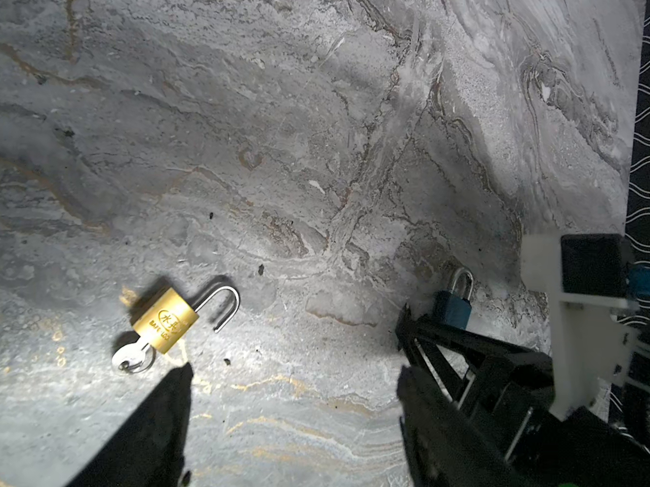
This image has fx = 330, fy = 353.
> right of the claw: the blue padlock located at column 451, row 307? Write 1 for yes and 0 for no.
1
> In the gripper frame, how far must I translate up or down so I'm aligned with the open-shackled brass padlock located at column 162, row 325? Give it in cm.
Move the gripper 3.9 cm down.
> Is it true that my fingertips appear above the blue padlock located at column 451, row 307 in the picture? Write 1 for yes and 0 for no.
0.
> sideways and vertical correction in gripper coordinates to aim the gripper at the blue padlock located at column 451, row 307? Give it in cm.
It's 13.4 cm right and 11.5 cm down in the gripper's frame.
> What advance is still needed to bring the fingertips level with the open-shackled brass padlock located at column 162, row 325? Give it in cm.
That'd be 6.1 cm.
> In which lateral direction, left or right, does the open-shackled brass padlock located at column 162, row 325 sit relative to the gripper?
I'd say left.
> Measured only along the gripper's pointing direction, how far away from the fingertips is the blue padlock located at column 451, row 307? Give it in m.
Approximately 0.149 m.
